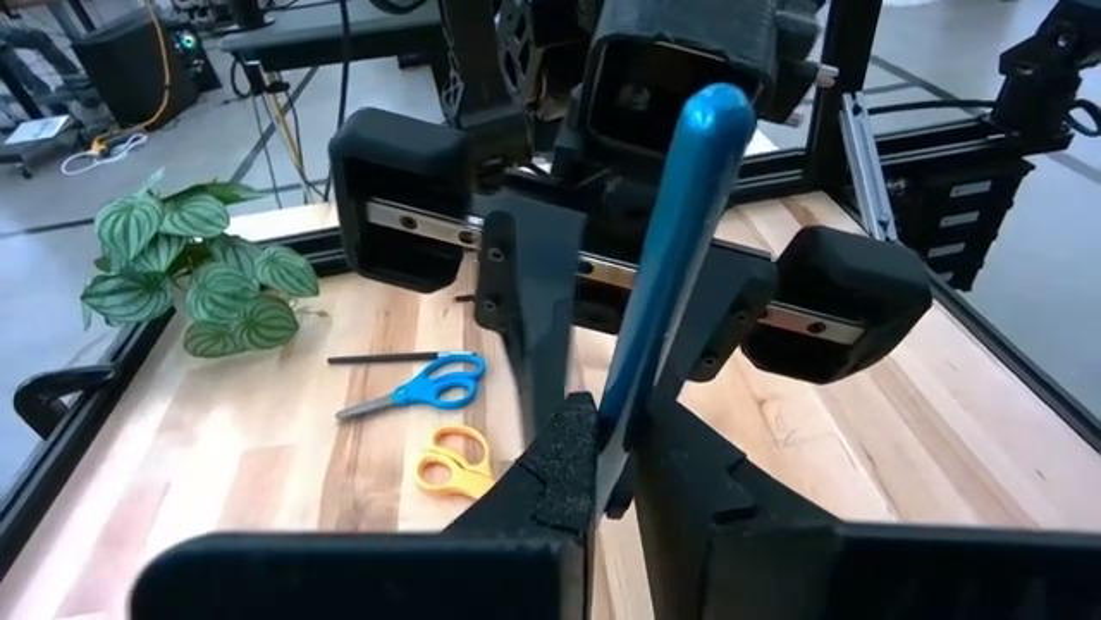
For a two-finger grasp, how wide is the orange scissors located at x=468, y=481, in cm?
approximately 5.3 cm

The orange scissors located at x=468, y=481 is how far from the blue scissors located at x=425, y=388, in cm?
approximately 10.2 cm

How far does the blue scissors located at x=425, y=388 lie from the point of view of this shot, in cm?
approximately 45.3 cm

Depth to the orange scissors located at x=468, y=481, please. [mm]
approximately 380 mm

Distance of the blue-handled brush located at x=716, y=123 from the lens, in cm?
approximately 6.1 cm

